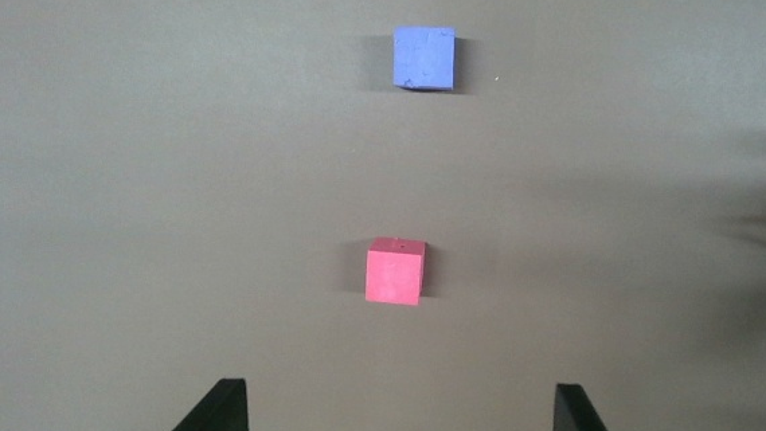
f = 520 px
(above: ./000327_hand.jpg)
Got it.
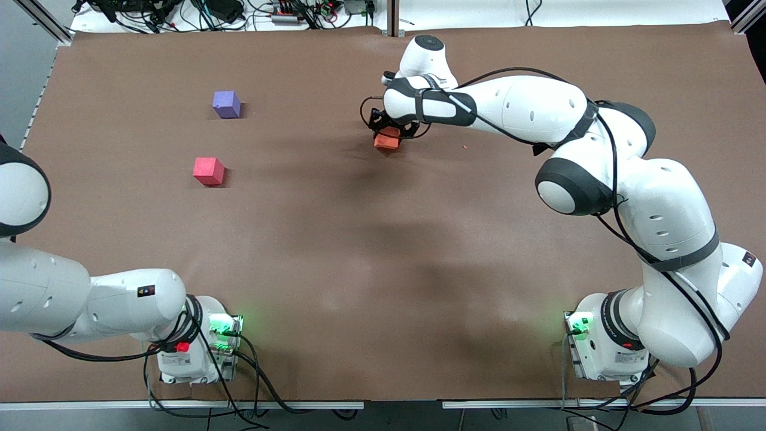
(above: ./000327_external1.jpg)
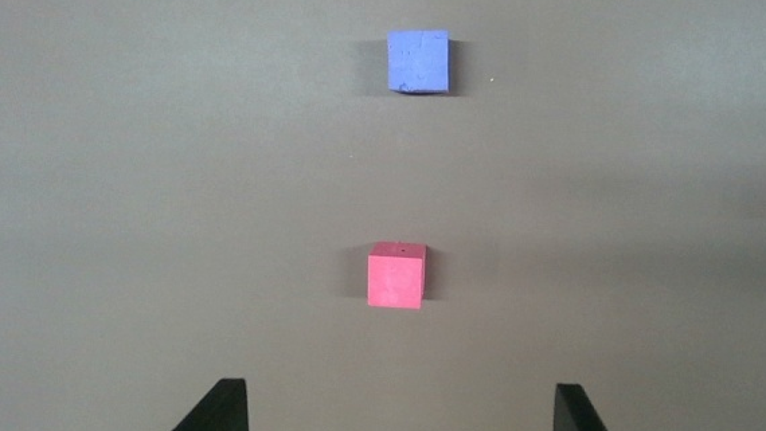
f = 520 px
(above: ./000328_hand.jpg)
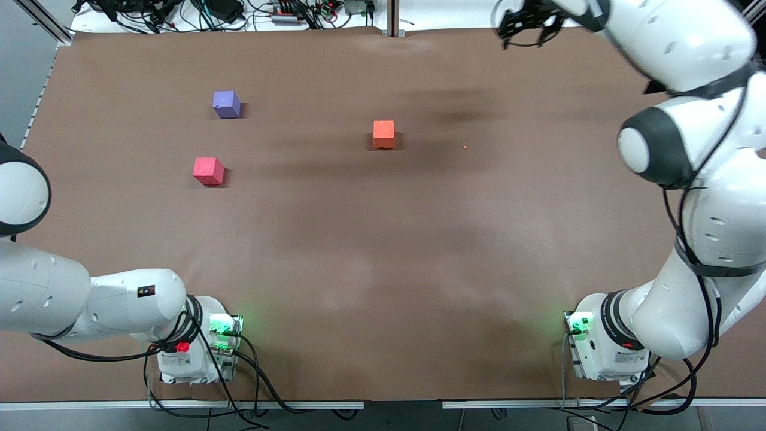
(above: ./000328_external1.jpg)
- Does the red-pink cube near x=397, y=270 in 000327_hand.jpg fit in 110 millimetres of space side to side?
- Yes
